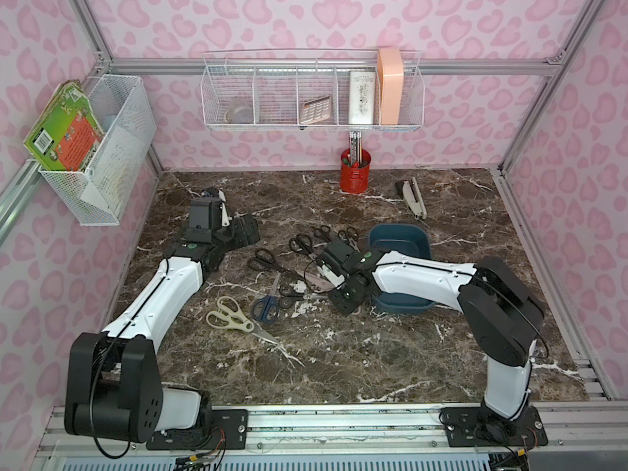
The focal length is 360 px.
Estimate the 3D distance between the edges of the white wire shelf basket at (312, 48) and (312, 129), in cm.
23.4
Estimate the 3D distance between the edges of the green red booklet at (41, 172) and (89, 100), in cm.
18.7
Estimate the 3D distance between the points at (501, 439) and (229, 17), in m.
1.063
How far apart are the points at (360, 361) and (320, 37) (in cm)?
80.3
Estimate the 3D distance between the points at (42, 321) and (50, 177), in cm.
30.8
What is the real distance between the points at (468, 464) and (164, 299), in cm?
67.0
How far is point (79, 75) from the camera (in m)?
0.874
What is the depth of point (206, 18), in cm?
89.6
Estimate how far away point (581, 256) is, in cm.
94.6
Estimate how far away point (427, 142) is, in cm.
120.2
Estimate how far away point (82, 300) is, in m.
0.891
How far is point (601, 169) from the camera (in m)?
0.878
